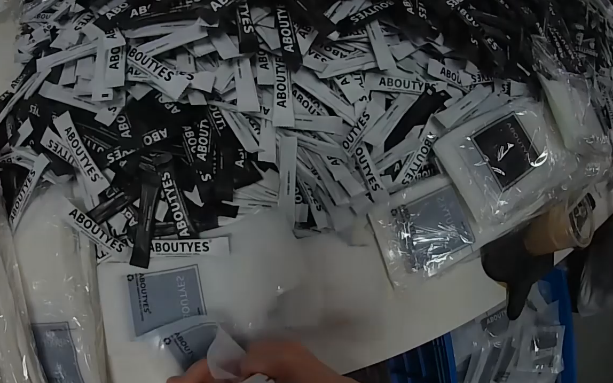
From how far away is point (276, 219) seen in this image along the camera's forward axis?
16.10 inches

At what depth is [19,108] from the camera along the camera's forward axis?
1.201 feet

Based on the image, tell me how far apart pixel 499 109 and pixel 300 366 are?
1.356 ft

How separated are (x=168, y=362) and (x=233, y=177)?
25.0 centimetres

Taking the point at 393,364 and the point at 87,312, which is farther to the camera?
the point at 393,364

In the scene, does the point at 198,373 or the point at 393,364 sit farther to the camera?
the point at 393,364

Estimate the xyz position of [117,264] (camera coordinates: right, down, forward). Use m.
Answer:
(-0.239, 0.100, 0.365)

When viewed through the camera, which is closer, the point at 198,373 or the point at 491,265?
the point at 198,373

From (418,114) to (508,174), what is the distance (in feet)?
0.506

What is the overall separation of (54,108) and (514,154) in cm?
62.9

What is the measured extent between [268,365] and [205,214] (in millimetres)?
208

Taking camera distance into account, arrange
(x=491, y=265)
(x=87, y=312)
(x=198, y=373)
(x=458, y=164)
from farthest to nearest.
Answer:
(x=491, y=265) → (x=458, y=164) → (x=87, y=312) → (x=198, y=373)

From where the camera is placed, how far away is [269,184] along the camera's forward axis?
0.447 meters

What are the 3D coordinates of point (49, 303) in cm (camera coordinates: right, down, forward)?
(-30.6, 14.9, 29.4)

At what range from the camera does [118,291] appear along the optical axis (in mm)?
350

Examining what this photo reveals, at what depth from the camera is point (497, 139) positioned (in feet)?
1.249

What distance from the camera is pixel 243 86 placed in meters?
0.349

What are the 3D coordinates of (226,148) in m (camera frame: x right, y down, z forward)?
(-0.102, -0.055, 0.407)

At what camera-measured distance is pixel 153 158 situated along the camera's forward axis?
382 mm

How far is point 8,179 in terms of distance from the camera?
32.6 cm

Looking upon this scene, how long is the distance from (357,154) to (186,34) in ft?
0.867

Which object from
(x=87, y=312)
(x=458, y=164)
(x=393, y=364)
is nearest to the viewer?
(x=87, y=312)

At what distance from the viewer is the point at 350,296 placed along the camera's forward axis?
15.13 inches
